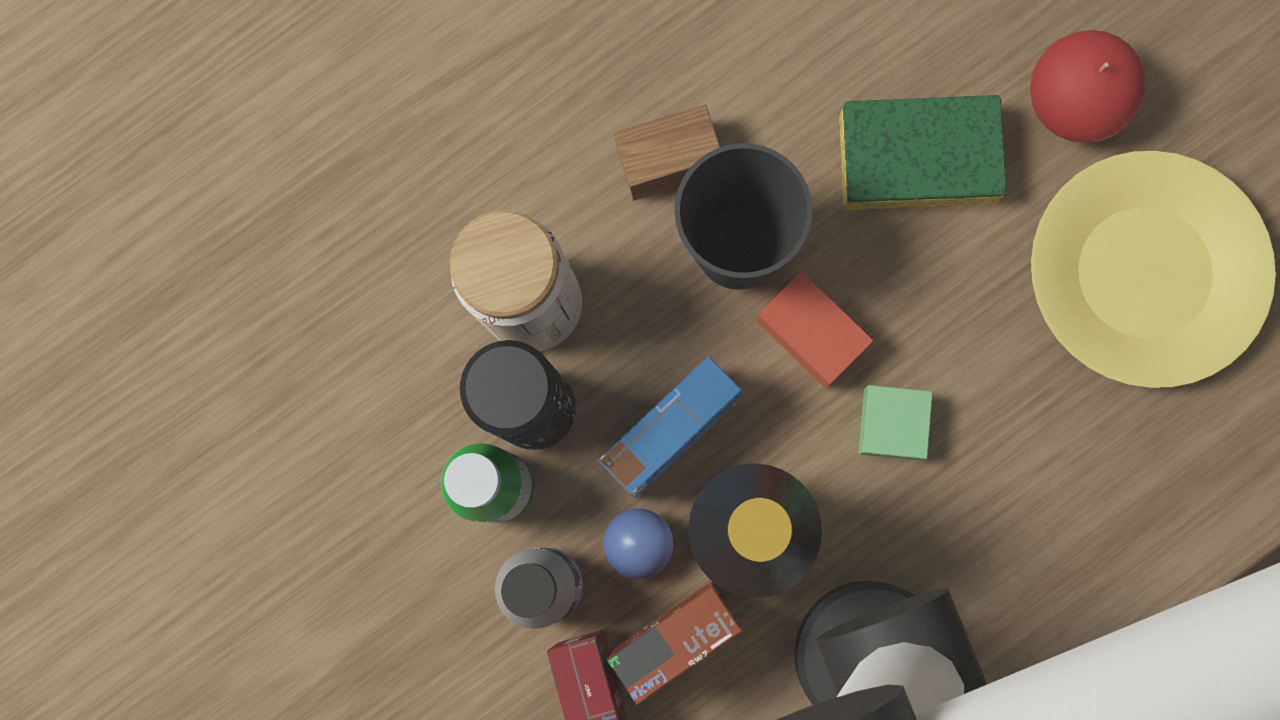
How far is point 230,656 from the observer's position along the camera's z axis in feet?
2.953

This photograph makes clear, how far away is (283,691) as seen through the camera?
35.27 inches

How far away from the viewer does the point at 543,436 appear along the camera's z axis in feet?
2.738

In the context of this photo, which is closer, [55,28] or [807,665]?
[807,665]

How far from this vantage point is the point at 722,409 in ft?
2.770

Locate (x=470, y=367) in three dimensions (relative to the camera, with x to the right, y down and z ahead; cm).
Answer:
(-9.3, 0.4, 78.0)

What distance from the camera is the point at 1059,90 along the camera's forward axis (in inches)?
34.07

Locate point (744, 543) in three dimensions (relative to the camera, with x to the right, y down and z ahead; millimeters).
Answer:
(50, 87, 679)

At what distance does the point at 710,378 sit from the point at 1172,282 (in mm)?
305

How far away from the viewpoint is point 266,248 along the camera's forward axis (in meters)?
0.931

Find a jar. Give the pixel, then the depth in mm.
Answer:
(516, 279), 777 mm

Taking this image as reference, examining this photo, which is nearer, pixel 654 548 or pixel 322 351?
pixel 654 548

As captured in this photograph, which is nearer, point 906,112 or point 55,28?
point 906,112

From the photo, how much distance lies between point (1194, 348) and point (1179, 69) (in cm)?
18.3

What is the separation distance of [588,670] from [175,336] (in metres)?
0.350

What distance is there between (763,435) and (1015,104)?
0.885ft

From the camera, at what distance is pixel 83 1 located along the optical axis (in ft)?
3.142

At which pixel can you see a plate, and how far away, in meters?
[1153,269], 0.900 meters

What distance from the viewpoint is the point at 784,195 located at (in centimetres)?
85.2
